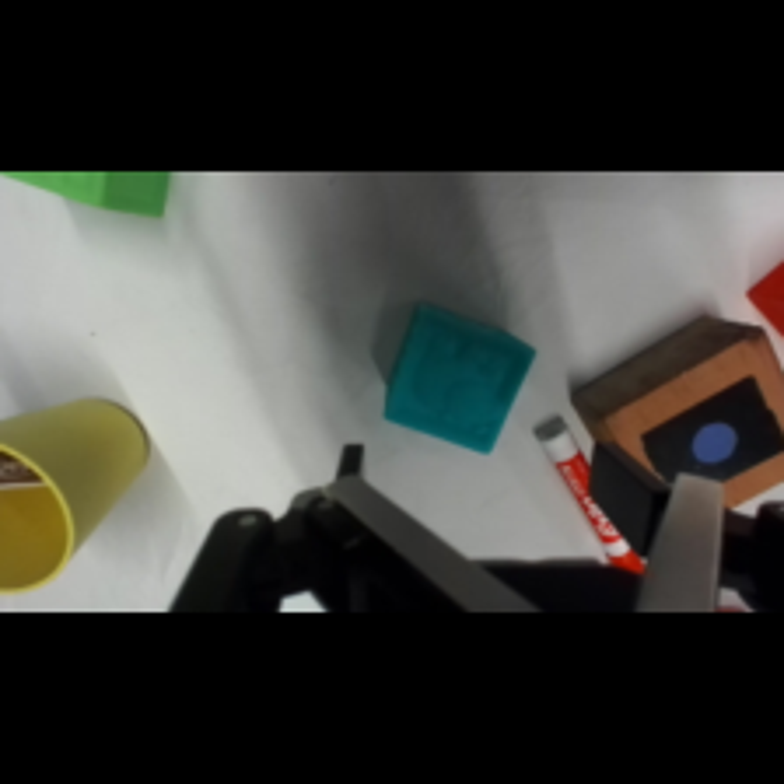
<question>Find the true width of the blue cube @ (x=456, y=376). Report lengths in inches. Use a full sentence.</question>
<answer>Edge to edge, the blue cube @ (x=456, y=376) spans 2.4 in.</answer>
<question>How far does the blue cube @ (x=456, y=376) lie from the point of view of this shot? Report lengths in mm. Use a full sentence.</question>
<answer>The blue cube @ (x=456, y=376) appears at a camera distance of 198 mm.</answer>
